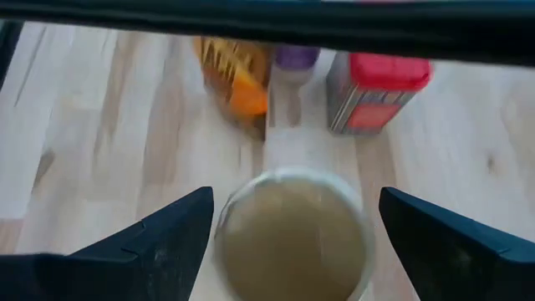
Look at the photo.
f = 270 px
What move in the plane normal to the approach direction makes the tool tip face the tan-lidded jar at pixel [292, 234] head-on (metres)?
left by 0.003 meters, then down by 0.008 meters
